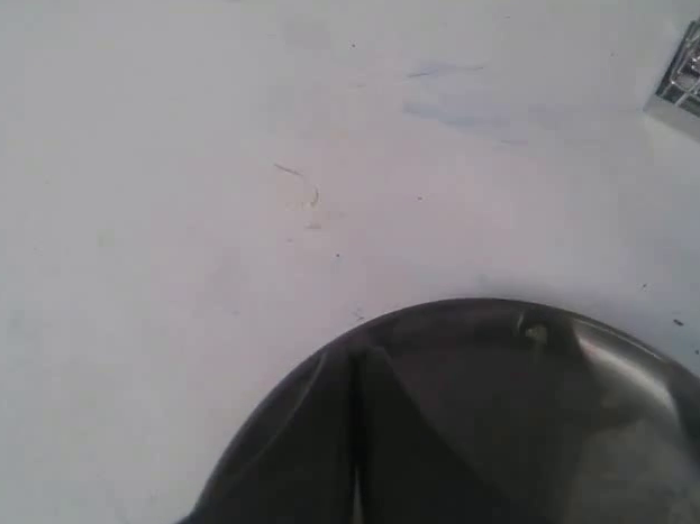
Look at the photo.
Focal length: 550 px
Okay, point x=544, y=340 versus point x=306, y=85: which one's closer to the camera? Point x=544, y=340.
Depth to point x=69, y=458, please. 21.2 cm.
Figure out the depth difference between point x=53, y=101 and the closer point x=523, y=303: 4.5 cm.
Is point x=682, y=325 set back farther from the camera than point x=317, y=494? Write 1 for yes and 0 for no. 1
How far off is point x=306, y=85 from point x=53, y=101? 14.1 cm.
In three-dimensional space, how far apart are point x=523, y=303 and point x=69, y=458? 19.8 cm.
